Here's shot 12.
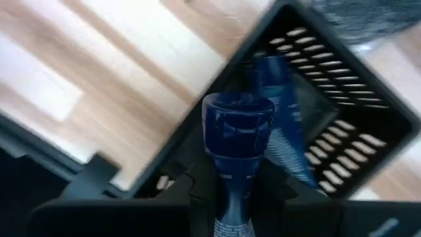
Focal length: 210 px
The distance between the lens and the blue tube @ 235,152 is 7cm.
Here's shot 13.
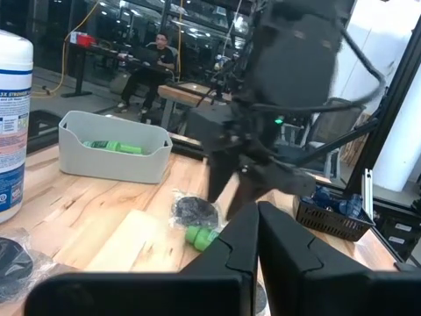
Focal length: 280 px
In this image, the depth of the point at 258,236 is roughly 8cm.
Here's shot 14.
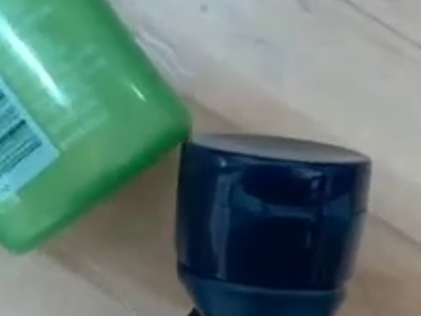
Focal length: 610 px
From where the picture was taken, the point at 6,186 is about 9cm away.
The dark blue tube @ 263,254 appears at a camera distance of 8cm.
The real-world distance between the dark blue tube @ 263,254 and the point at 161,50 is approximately 5cm.
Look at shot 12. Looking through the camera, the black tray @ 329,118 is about 17cm away.
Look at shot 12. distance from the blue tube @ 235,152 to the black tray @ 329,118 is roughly 13cm
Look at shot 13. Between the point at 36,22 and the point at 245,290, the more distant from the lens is the point at 36,22.
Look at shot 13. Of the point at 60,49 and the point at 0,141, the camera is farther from the point at 60,49.
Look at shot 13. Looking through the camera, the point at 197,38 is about 385cm away.
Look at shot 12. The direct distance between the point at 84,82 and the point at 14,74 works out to 5cm.
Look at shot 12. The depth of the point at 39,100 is 16cm.
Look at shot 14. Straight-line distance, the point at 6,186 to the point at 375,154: 7cm.
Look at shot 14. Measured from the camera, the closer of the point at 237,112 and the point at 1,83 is the point at 1,83.
